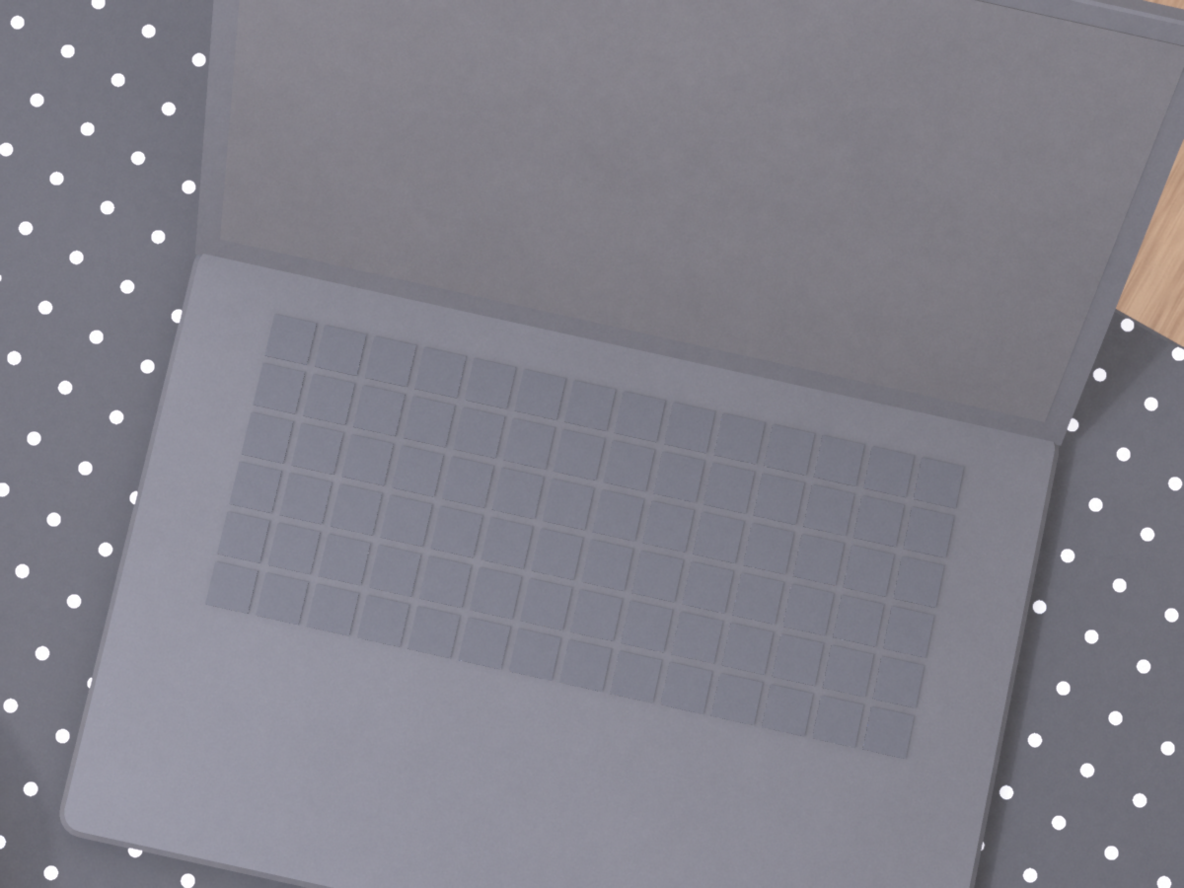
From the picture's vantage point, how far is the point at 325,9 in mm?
1035

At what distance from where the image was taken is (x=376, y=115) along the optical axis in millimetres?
1067

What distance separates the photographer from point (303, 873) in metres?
1.098

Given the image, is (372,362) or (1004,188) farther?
(372,362)

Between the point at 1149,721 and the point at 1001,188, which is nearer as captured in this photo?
the point at 1001,188

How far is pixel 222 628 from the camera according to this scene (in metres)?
1.110

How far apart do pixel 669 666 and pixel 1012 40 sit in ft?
0.877

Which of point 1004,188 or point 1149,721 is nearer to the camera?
point 1004,188

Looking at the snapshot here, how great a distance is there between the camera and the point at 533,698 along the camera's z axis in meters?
1.111

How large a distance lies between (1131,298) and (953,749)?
893 millimetres

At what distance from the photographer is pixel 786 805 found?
110.8cm

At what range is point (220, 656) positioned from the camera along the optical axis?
3.637ft

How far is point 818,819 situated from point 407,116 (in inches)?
11.64

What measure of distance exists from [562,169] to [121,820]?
28.5cm

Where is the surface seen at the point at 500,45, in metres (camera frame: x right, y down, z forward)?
(-0.031, -0.136, 1.034)

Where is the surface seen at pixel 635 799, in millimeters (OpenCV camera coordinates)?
(16, 130, 1106)

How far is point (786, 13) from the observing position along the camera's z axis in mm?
1005

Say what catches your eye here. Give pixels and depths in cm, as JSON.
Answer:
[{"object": "laptop", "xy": [616, 435], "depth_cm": 112.7}]
